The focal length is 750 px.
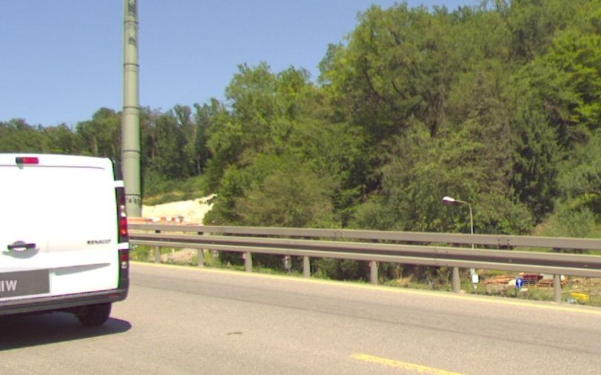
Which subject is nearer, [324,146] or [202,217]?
[202,217]

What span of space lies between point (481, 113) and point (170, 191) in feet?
179

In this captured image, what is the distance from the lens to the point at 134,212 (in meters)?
7.42

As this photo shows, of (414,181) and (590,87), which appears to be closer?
(414,181)

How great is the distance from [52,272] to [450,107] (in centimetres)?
5888

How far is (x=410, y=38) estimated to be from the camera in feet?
248

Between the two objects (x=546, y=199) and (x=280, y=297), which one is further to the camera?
(x=546, y=199)

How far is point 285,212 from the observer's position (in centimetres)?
6475

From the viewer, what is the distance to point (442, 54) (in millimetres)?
70097

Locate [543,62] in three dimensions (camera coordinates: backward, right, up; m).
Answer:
(-68.83, 23.21, 11.76)

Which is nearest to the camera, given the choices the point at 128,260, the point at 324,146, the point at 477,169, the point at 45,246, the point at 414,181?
the point at 45,246

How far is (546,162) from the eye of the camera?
58.8 m

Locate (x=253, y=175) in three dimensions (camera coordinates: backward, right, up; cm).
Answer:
(-7815, -442, 123)

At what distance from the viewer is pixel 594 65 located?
225 ft

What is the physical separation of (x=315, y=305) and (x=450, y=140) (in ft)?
175

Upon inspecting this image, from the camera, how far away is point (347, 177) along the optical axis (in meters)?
80.4

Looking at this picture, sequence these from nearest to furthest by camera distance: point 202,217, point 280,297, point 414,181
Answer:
point 202,217, point 280,297, point 414,181

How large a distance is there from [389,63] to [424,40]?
4.27 metres

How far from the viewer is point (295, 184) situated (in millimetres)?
64936

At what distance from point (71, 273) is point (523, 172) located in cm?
5604

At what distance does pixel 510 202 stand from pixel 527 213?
7.37 ft

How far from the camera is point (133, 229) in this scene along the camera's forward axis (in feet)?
24.0

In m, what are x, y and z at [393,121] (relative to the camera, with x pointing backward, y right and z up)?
(-78.75, 9.84, 6.78)
